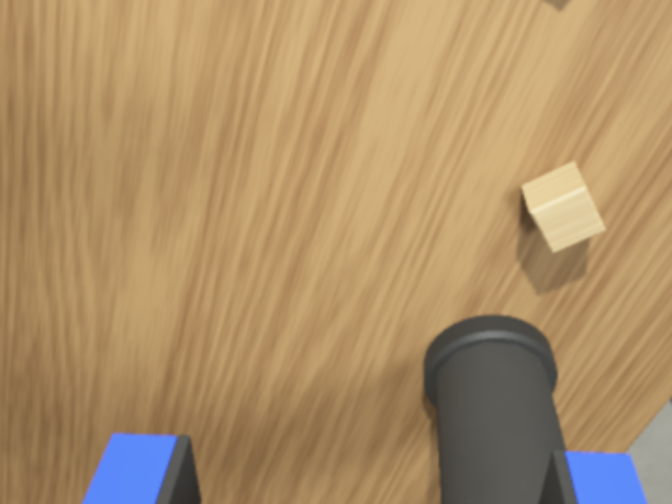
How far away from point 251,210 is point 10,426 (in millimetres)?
283

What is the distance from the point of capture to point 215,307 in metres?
0.468

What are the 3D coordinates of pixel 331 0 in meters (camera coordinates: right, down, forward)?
(-0.002, -0.123, 0.354)

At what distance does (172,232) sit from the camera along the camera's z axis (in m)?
0.437

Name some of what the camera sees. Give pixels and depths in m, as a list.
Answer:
- block (562, 208): 0.373 m

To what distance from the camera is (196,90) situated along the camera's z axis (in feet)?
1.263

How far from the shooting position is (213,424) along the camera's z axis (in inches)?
20.96

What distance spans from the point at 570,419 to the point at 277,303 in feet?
0.766

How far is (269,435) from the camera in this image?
1.758 ft

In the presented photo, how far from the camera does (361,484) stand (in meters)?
0.562

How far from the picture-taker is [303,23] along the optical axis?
1.185 feet

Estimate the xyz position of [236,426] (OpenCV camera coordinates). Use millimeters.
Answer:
(-76, 133, 532)

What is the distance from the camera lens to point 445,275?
0.442 meters
